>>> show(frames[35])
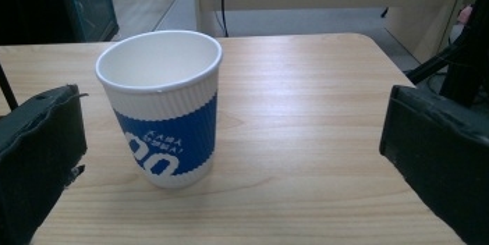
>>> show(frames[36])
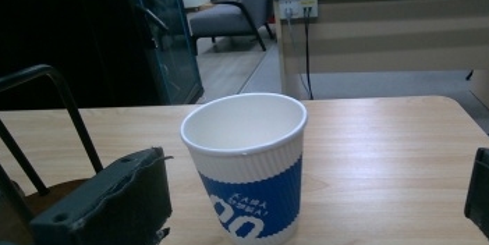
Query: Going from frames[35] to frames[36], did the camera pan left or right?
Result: left
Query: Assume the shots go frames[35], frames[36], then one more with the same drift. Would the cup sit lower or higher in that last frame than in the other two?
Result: lower
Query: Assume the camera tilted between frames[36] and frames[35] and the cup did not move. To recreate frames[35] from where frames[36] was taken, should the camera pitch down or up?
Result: down
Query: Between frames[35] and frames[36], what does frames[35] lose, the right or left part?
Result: left
